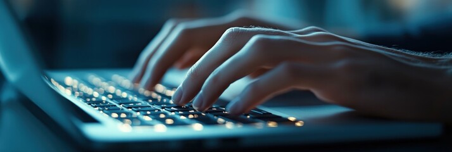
For the log: distance between the point at (x=419, y=108) and the laptop keyboard at (x=155, y=105)? -> 9.2 inches.
How much distance separates the camera from the laptop keyboard at (x=155, y=105)? -> 28.6 inches.
From this vantage point, how far off is the point at (x=33, y=89)? -> 24.3 inches.
What's the as-the-crow-flies distance from the point at (x=33, y=89) to the point at (x=389, y=80)? -> 11.1 inches.
How far is the point at (x=419, y=108) from where the picture was taken? -> 25.0 inches.
Please tell me the depth of the point at (x=180, y=99) as seen from the camera. -> 27.7 inches.
The point at (x=389, y=80): less than 50 inches from camera? -> Yep.
